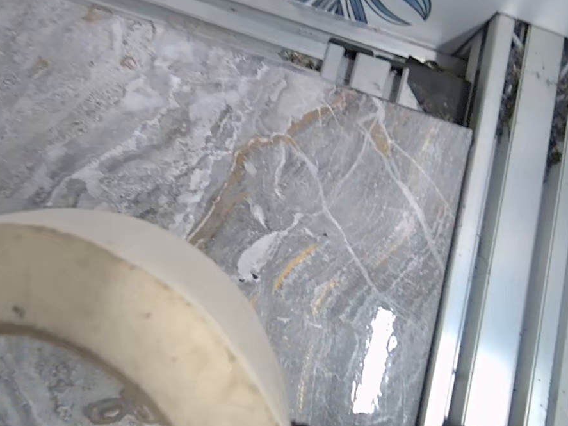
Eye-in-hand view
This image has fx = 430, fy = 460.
Question: Which is farther away in this picture, point (x=28, y=360) or point (x=276, y=75)? Answer in a sentence.
Answer: Between point (x=28, y=360) and point (x=276, y=75), the greater distance from the camera belongs to point (x=276, y=75).

Question: Give the depth of the aluminium rail at (x=491, y=296) relative to the camera. Answer in a sentence.
Answer: The z-distance from the camera to the aluminium rail at (x=491, y=296) is 23.1 cm.

Question: If I drew a straight line from the aluminium rail at (x=491, y=296) to point (x=276, y=75), how long would it be? Answer in a sentence.
Answer: Between the aluminium rail at (x=491, y=296) and point (x=276, y=75), the distance is 15.6 cm.

